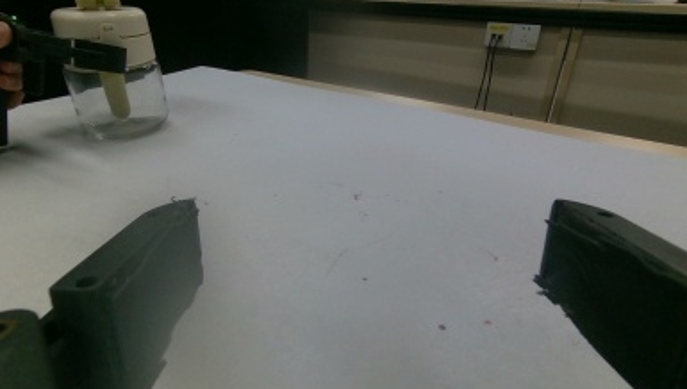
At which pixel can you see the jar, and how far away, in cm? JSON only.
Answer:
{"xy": [138, 95], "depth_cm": 36.6}

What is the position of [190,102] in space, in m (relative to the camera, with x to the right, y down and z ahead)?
(-0.192, -0.115, 0.479)

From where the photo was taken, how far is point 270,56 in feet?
4.124

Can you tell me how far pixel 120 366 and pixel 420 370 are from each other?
0.127 meters

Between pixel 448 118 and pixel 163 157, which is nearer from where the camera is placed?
pixel 163 157

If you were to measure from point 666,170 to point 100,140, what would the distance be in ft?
1.661

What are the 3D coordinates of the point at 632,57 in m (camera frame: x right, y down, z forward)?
(0.889, -0.420, 1.200)

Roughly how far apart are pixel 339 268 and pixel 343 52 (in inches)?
63.35

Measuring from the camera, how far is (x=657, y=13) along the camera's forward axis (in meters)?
1.121

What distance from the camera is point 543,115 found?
1.399 metres

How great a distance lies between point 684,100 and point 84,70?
1.505 m

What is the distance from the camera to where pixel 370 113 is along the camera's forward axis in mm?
444

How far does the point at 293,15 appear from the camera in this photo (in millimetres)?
1311

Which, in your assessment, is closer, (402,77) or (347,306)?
(347,306)

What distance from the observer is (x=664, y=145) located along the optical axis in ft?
1.299

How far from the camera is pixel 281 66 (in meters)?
1.319

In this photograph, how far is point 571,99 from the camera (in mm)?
1334

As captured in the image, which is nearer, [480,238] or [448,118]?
[480,238]
